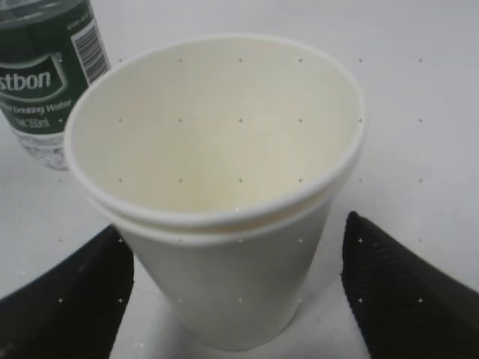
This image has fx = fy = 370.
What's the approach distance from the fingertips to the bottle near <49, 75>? 2.8 inches
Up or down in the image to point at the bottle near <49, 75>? up
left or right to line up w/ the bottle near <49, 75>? left
